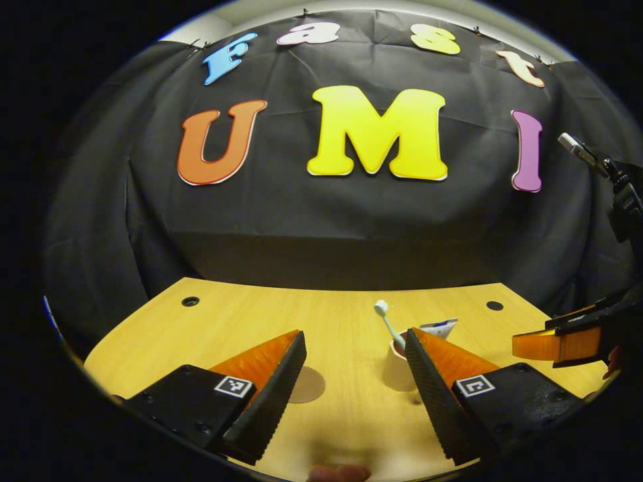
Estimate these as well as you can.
Operator: Out of the spot at <228, 243> and the spot at <429, 304>, which is closer in?
A: the spot at <429, 304> B: the spot at <228, 243>
Robot: A: the spot at <429, 304>
Operator: Which sits in front relative to the camera, the spot at <199, 327> or the spot at <353, 112>?
A: the spot at <199, 327> B: the spot at <353, 112>
Robot: A: the spot at <199, 327>
Operator: The spot at <402, 137>: more than 0.6 meters from the lens or not?
A: No B: Yes
Robot: A: No
Operator: the depth at the spot at <400, 311>?
A: 0.156 meters B: 0.260 meters C: 0.717 meters D: 0.432 meters
Robot: D: 0.432 meters
Operator: What distance is the spot at <440, 312> from the camera at?
A: 0.412 meters B: 0.113 meters C: 0.059 meters D: 0.215 meters
Robot: A: 0.412 meters
Operator: How far off is the spot at <440, 312> from the spot at <400, 311>?
A: 0.157 meters B: 0.100 meters
Robot: B: 0.100 meters
